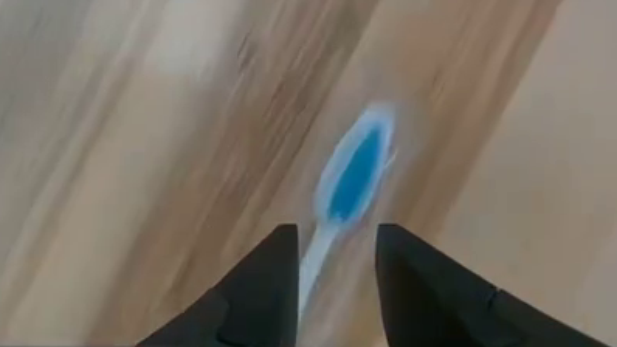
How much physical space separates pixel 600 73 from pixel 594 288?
0.193ft

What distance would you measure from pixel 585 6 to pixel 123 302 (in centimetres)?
14.6

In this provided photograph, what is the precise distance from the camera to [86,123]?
13.0 centimetres

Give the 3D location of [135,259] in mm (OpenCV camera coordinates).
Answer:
(-46, 23, 135)

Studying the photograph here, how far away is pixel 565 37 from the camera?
132mm

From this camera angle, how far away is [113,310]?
13.6 cm

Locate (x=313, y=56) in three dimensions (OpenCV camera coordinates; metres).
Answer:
(0.001, -0.031, 0.130)

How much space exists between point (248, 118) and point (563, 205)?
0.289 feet

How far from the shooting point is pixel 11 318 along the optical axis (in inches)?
5.32

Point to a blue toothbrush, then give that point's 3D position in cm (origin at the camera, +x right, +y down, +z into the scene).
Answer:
[354,174], at (1.2, 0.0, 13.4)

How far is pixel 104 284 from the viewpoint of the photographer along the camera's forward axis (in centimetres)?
13.5

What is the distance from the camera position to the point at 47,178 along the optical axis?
0.131m

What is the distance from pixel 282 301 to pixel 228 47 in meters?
0.078

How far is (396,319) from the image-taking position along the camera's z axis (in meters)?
0.092

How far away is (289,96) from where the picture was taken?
0.131 meters
